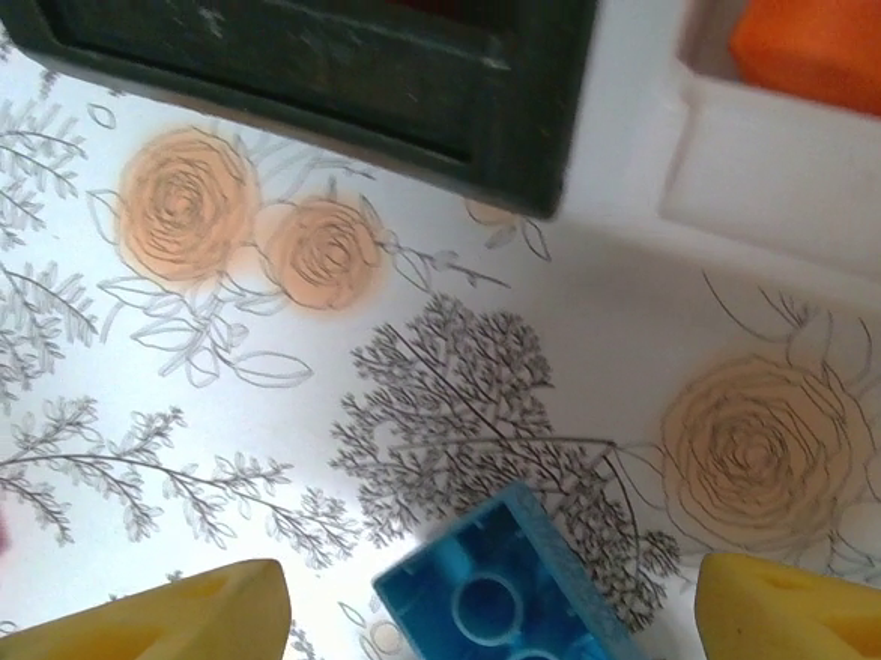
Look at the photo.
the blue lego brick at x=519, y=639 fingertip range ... 2 cm
